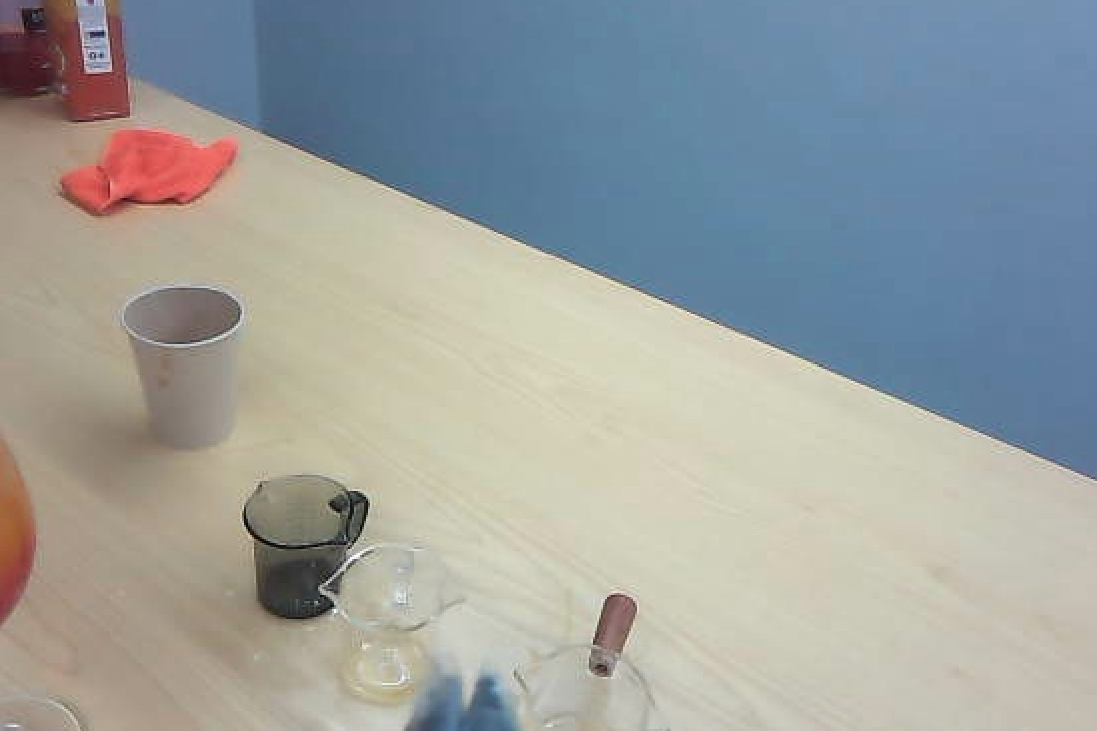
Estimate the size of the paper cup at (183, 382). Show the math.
Actual size ≈ 11.0 cm
Edges: (183, 287), (183, 447)
Size in the image = 447 − 287 = 160 px
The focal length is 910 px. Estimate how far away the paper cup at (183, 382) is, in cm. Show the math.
Depth = focal length × actual size ÷ size in the image = 910 × 11.0 ÷ 160 = 62.6 cm
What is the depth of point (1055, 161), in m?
1.472
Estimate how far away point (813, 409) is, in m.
0.767
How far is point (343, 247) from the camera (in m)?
0.899
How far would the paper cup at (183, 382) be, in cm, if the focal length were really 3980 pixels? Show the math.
Depth = focal length × actual size ÷ size in the image = 3980 × 11.0 ÷ 160 = 273.6 cm
